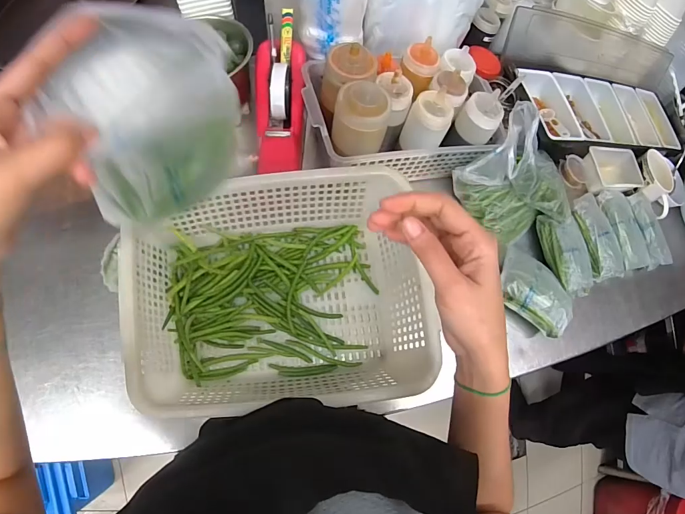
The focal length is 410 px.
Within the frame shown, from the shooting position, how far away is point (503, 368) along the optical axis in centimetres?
28.2

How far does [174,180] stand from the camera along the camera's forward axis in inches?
10.33

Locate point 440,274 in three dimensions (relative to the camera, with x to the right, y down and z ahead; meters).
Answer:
(0.065, 0.010, 0.268)

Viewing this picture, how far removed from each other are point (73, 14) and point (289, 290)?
41.7 centimetres

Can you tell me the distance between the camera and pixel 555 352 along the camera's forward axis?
58.3cm

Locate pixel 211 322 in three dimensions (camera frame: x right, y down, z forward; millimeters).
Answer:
(-167, 84, 503)

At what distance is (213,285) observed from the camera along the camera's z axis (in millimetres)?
502

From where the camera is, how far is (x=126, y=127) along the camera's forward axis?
0.704 ft

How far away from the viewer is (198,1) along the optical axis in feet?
1.704

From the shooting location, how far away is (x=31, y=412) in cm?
44.2

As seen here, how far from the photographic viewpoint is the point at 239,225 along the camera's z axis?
0.539 meters

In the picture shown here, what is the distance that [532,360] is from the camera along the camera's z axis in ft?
1.874

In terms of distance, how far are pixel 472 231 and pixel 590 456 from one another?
185.2 cm

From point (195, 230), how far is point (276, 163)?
0.141 m

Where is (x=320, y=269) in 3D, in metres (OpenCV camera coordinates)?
(-0.029, 0.016, 0.549)
